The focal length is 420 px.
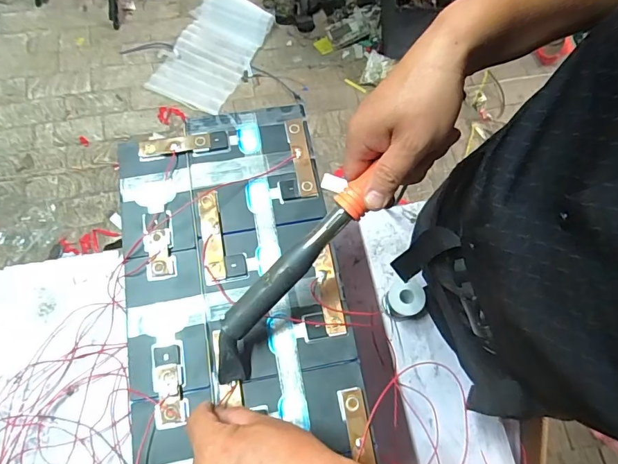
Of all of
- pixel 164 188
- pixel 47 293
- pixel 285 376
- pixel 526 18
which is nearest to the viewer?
pixel 526 18

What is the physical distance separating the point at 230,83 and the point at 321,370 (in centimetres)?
149.4

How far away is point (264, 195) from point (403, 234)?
28.8 cm

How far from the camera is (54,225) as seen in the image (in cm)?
142.3

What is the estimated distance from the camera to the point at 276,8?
1770mm

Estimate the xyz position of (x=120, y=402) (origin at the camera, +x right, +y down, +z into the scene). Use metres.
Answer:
(-0.263, 0.239, 0.583)

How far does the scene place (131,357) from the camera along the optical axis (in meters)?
0.423

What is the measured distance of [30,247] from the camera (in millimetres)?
1403

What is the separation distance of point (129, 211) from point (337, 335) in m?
0.268

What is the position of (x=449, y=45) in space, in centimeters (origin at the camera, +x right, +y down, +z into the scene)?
(10.2, -13.4, 31.1)

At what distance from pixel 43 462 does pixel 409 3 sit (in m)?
1.610

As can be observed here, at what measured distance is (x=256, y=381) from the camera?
0.410m

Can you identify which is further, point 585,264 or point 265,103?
point 265,103

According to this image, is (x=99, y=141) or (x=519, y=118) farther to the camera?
(x=99, y=141)

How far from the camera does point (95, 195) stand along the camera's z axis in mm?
1476

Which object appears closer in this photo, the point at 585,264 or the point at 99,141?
the point at 585,264

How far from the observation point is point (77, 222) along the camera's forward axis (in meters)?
1.438

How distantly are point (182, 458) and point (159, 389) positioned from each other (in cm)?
6.8

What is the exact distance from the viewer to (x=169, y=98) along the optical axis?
1.648 metres

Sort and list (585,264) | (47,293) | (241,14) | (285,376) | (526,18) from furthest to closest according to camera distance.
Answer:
(241,14) → (47,293) → (285,376) → (526,18) → (585,264)

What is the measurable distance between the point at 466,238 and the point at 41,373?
59.5 centimetres

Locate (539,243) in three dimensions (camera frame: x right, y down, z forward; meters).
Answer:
(0.163, 0.009, 0.294)

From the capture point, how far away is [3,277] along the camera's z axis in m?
0.649
